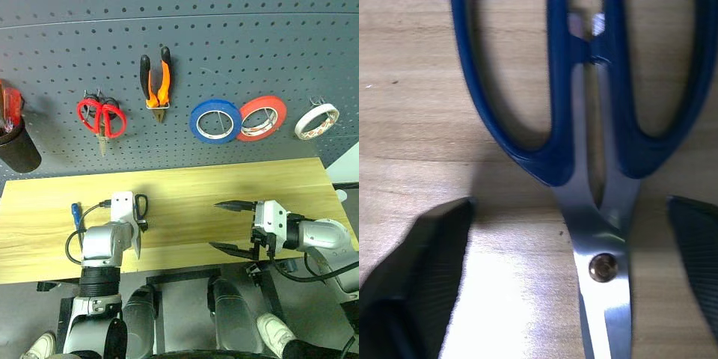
What's the camera's distance to the dark-blue scissors located at (x=593, y=149)?
A) 20 cm
B) 41 cm
C) 10 cm
C)

How far is the point at (x=590, y=239) to the dark-blue scissors located at (x=593, y=149)?
A) 3 cm
B) 1 cm
A)

What's the depth to the point at (x=590, y=239)?
A) 16 cm
B) 10 cm
B)

How far is the point at (x=663, y=92) from where the picture was taken?
A) 3 cm
B) 2 cm
C) 6 cm
D) 10 cm
D)

Could you estimate how far the point at (x=502, y=13) is from the camera?
A) 7 cm
B) 10 cm
B)

what depth is the point at (x=675, y=12) at
A) 10 cm
B) 5 cm
A)

How far does the point at (x=516, y=48) lie from the point of view of this shot?
A) 10 cm
B) 5 cm
C) 20 cm
A)

